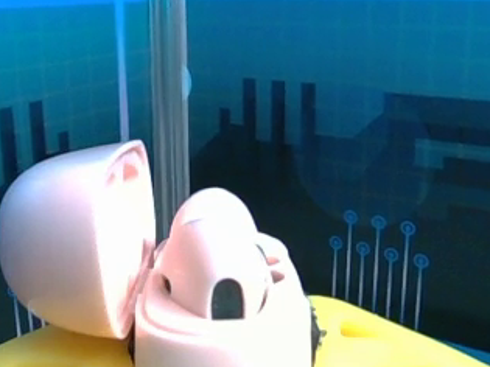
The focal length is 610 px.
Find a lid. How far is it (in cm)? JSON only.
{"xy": [77, 218], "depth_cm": 6.6}
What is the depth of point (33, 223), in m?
0.067
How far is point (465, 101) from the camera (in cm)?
67.9
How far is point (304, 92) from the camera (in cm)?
78.4
